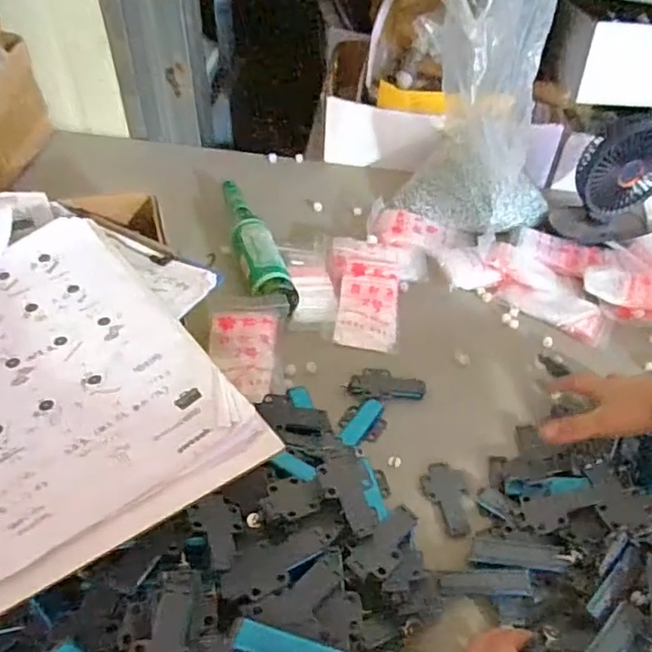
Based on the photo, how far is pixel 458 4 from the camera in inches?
27.26

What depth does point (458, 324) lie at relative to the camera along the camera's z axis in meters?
0.683

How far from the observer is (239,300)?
0.690 meters

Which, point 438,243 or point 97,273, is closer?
point 97,273

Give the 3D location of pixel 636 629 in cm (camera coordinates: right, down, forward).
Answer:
(23.8, 23.1, 40.4)

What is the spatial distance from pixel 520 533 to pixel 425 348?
240mm

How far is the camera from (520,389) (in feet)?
2.020

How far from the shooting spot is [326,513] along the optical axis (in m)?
0.446

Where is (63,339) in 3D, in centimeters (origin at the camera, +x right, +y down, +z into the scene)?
(-20.3, 1.4, 48.0)

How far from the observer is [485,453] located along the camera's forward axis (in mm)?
558

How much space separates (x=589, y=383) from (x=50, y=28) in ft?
2.705

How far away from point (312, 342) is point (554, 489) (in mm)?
296

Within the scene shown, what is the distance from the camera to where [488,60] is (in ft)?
2.258

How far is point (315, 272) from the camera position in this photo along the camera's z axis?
0.724 metres

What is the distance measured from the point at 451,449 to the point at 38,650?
376 mm

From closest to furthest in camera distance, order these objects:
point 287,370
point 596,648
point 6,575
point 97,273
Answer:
1. point 6,575
2. point 596,648
3. point 97,273
4. point 287,370

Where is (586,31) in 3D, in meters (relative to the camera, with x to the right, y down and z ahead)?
(0.370, -0.408, 0.873)

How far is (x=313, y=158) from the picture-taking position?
95.3cm

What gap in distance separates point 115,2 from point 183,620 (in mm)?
778

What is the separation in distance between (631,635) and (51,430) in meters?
0.451

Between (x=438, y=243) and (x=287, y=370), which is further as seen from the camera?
(x=438, y=243)

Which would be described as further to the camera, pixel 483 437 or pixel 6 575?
pixel 483 437

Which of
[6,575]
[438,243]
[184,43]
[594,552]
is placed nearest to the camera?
[6,575]
